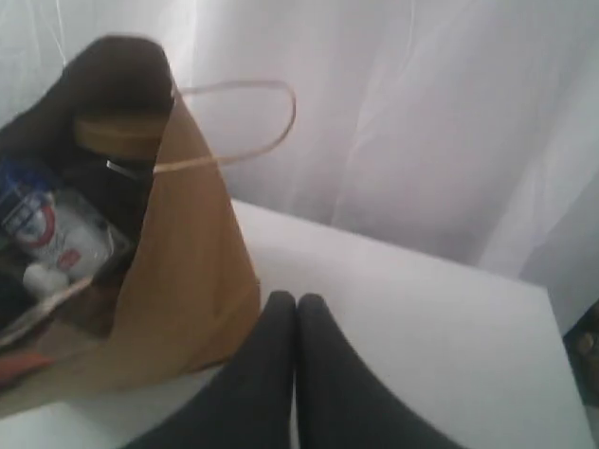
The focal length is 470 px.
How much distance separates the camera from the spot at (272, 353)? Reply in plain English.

The camera is 8.7 cm from the spot at (272, 353).

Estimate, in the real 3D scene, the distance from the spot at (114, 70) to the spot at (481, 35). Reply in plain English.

Just about 39.0 cm.

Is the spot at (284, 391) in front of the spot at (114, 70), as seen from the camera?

Yes.

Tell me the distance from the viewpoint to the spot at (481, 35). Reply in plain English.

The camera is 50.5 cm from the spot at (481, 35).

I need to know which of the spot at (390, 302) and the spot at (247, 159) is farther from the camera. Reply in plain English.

The spot at (247, 159), it's more distant.

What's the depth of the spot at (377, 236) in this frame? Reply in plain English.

It's roughly 71.9 cm from the lens.

